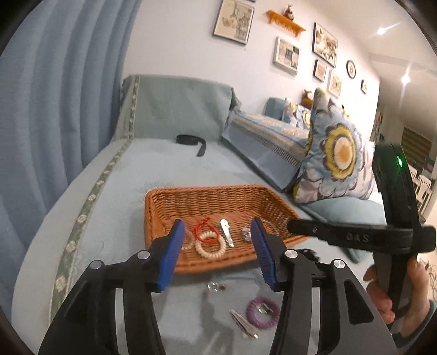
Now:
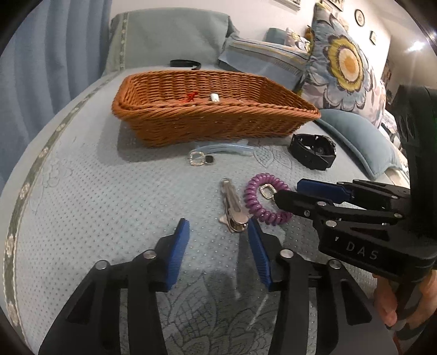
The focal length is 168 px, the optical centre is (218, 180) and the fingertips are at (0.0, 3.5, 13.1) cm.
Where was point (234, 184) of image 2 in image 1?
[238, 311]
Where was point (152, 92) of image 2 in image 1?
[169, 208]
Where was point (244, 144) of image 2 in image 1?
[247, 272]
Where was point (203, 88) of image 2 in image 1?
[213, 203]
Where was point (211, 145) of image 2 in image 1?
[222, 277]
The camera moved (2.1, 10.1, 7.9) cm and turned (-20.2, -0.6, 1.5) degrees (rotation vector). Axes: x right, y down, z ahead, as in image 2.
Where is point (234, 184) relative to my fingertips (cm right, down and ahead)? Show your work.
Same point in image 1: (238, 311)
Lens distortion: too large to triangulate
Estimated depth ≈ 16.7 cm
Right of the camera = (x - centre x) × depth / focal length = (234 - 218) × 16.7 / 168 = 1.6 cm
Down from the camera = (y - centre y) × depth / focal length = (184 - 180) × 16.7 / 168 = 0.4 cm
From the fingertips = (right, down, depth) - fingertips = (1.6, 0.4, 16.7) - (0.0, 3.5, 13.1) = (1.6, -3.1, 3.6) cm
Between the fingers? no
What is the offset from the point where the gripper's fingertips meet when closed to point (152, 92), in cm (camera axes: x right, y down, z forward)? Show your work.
Same point in image 1: (169, 208)
Lens distortion: too large to triangulate
Estimated depth ≈ 26.0 cm
Right of the camera ≈ -12.0 cm
Down from the camera ≈ -16.0 cm
From the fingertips = (right, down, depth) - fingertips = (-12.0, -16.0, 26.0) - (0.0, 3.5, 13.1) = (-12.0, -19.5, 12.9) cm
Between the fingers? no
